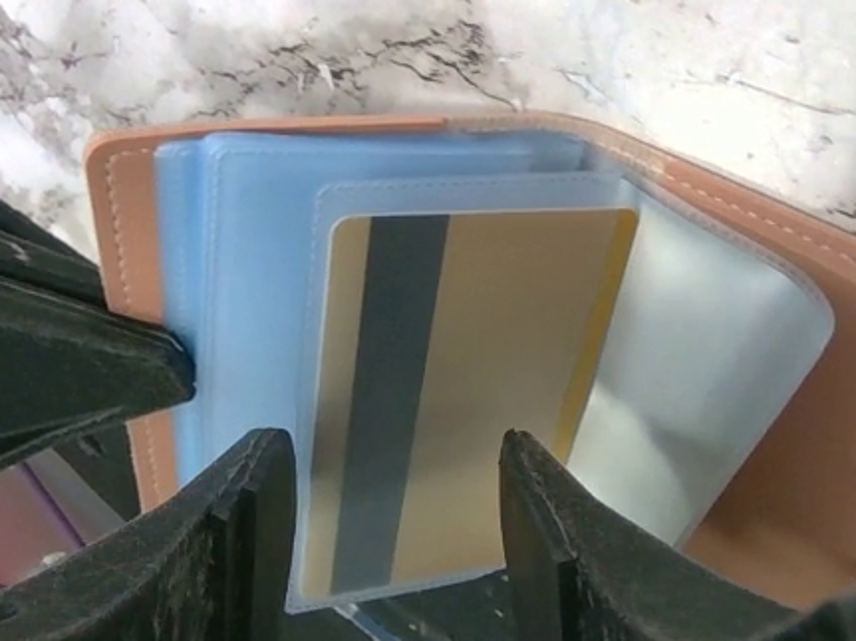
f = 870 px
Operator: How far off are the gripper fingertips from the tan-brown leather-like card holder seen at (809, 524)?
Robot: I estimate 7.2 cm.
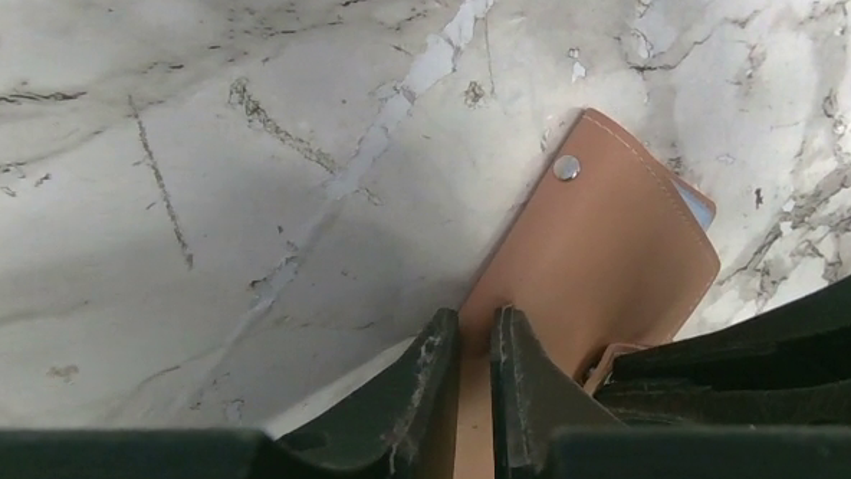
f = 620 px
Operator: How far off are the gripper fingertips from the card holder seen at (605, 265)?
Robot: I estimate 3.8 cm.
